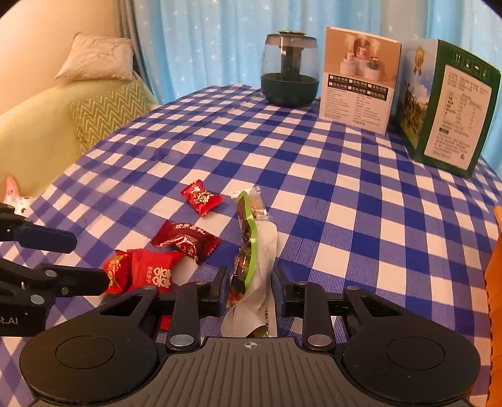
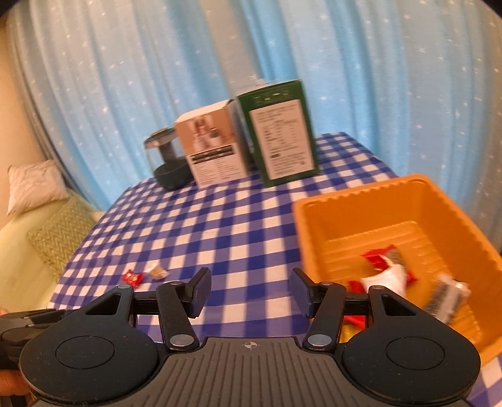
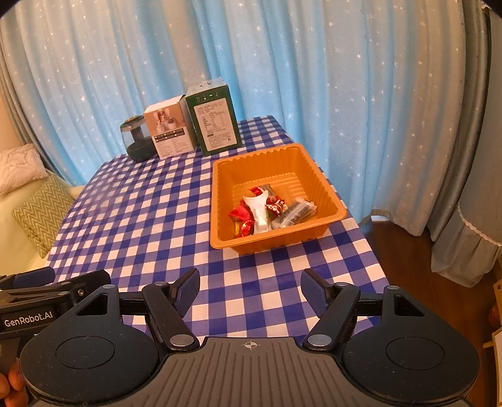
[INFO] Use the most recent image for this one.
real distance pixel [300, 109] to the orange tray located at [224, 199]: 688 mm
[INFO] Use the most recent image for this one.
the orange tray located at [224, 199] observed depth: 463 mm
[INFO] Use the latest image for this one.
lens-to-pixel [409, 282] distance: 1024 mm
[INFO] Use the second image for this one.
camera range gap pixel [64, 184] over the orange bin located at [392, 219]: 813 mm
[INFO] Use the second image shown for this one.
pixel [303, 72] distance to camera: 586 mm
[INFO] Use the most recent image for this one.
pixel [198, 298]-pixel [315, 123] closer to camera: pixel [198, 298]
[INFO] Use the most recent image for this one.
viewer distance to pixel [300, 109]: 924 mm
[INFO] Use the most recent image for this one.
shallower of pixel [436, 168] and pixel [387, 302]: pixel [387, 302]
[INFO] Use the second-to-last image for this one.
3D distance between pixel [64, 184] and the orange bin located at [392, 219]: 1605 mm
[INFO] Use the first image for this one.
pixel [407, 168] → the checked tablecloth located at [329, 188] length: 145 mm
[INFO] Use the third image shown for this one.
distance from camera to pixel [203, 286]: 374 mm
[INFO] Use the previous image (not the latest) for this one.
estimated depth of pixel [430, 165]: 637 mm
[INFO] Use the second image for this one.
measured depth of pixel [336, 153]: 541 mm
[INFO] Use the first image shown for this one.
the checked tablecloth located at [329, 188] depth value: 246 mm
